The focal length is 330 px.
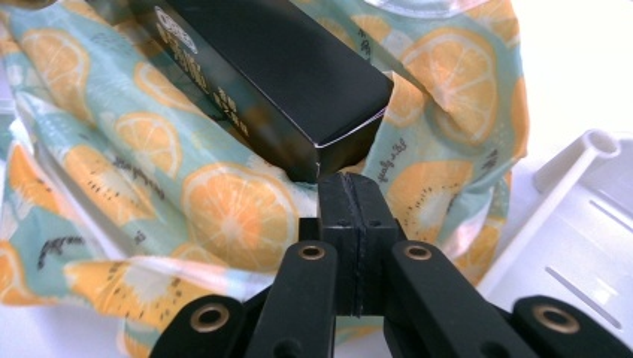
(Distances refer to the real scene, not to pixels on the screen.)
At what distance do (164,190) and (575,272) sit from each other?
0.19 metres

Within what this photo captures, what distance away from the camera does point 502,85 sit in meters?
0.12

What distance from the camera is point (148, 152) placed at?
5.04 inches

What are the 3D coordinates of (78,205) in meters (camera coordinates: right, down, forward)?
(-0.085, 0.010, 0.116)

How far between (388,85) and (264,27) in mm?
60

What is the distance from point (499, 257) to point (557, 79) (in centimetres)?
17.5

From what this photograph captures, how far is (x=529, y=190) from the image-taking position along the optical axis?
0.576ft

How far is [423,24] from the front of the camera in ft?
0.44

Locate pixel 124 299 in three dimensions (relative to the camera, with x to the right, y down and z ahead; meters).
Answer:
(-0.054, 0.034, 0.090)

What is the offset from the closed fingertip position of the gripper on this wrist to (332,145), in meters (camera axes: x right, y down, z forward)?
(-0.003, -0.019, 0.006)

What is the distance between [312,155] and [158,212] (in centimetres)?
6.5

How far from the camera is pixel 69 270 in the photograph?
93 mm

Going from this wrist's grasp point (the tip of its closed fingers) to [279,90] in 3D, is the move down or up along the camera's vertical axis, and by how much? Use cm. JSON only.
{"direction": "up", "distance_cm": 4.1}

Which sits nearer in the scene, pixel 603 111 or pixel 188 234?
pixel 188 234

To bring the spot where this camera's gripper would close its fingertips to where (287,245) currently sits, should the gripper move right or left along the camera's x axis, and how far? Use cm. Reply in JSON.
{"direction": "left", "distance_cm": 2.0}

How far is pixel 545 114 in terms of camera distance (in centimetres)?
20.7

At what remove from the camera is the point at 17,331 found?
12.5 centimetres

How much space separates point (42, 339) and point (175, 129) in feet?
0.31

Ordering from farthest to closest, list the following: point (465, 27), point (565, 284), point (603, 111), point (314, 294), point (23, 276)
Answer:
point (603, 111) → point (565, 284) → point (465, 27) → point (23, 276) → point (314, 294)

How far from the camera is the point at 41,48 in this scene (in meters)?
0.13

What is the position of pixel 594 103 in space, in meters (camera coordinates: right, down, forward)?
(0.187, -0.050, 0.216)

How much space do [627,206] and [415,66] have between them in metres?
0.14

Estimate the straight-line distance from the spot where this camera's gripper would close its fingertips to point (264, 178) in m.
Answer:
0.04

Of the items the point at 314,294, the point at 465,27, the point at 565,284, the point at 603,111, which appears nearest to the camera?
the point at 314,294

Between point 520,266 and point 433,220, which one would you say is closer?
point 433,220

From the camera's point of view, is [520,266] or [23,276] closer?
[23,276]

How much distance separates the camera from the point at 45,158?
12.3 cm
